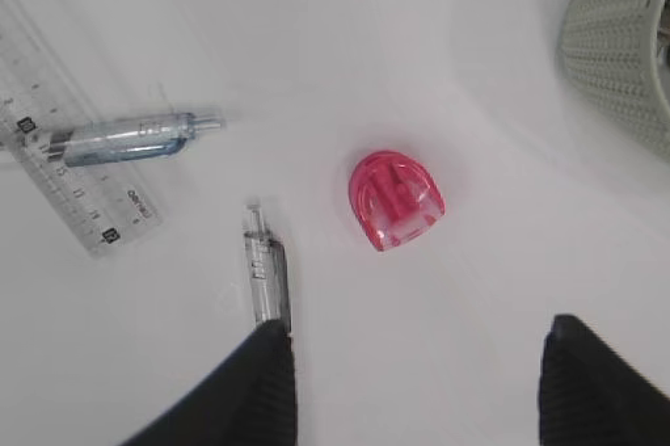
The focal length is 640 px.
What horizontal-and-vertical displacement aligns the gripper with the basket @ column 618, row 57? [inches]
2.9 right / 1.0 up
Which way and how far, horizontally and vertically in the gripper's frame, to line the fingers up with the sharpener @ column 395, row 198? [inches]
0.2 left / 1.6 down
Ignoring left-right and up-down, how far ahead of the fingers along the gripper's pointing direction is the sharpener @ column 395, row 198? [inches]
6.0
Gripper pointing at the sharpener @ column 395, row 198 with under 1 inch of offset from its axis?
No
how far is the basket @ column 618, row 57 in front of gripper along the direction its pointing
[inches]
5.0
